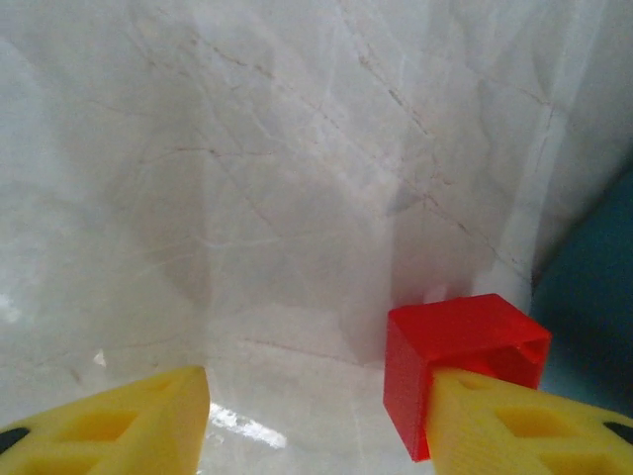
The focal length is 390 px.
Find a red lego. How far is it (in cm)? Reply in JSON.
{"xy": [482, 335], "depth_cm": 9.2}
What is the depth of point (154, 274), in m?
0.09
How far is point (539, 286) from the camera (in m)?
0.12
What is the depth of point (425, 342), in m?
0.09
